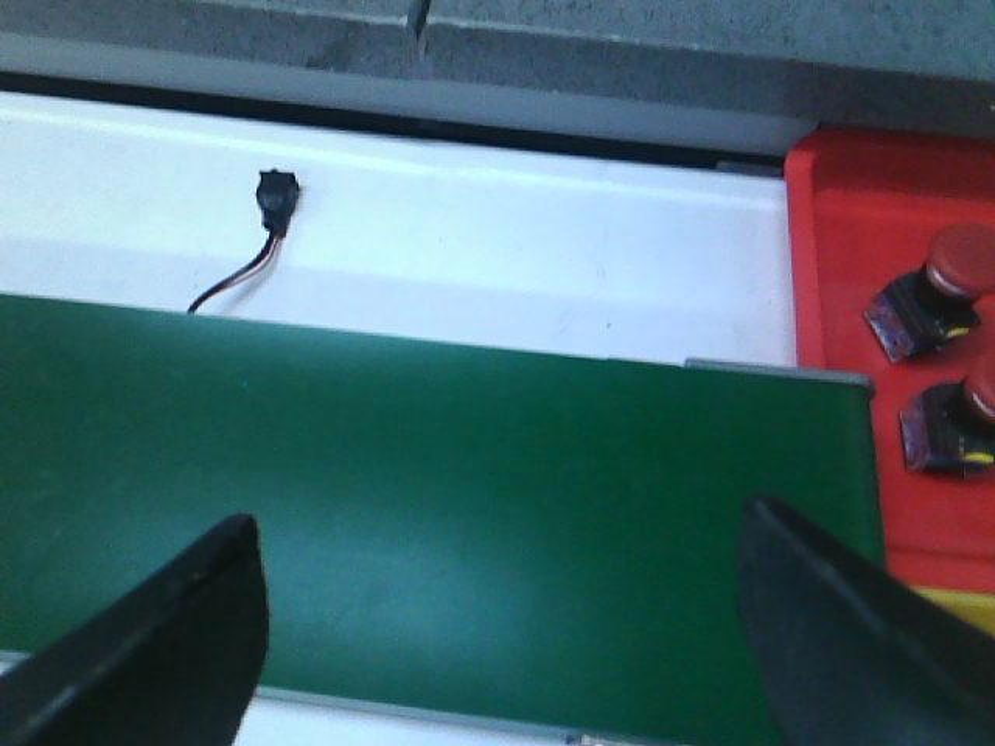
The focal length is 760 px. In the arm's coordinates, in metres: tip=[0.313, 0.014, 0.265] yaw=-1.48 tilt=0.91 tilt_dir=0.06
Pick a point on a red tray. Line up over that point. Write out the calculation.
Red tray: at (872, 195)
Spot straight below the gripper: (496, 712)
Offset right in the image ≈ 0.219 m
Offset up in the image ≈ 0.271 m
Image right, in the arm's axes = (cos(yaw), sin(yaw)) = (cos(-1.48), sin(-1.48)) = (0.091, -0.996)
Image up, in the arm's axes = (-sin(yaw), cos(yaw)) = (0.996, 0.091)
Move = offset right · image right + offset up · image up = 0.219 · (0.091, -0.996) + 0.271 · (0.996, 0.091) = (0.290, -0.193) m
Target = tip + move = (0.313, 0.014) + (0.290, -0.193) = (0.603, -0.179) m
Length of the move = √(0.290² + (-0.193)²) = 0.348 m
Lined up before moving (within 0.02 m)? 0.348 ≥ 0.02, so no
